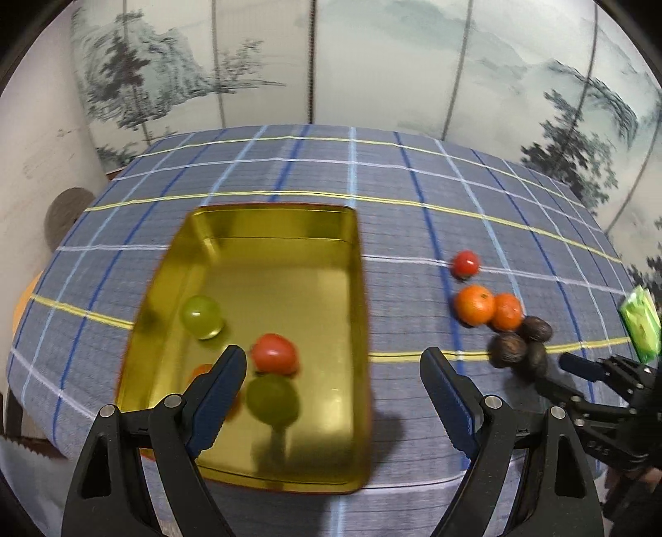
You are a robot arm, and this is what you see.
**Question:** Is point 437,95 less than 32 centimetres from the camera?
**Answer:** no

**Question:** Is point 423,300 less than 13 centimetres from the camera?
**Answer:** no

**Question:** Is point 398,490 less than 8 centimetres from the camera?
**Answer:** no

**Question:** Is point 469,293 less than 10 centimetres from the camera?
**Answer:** no

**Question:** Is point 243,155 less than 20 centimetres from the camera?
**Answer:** no

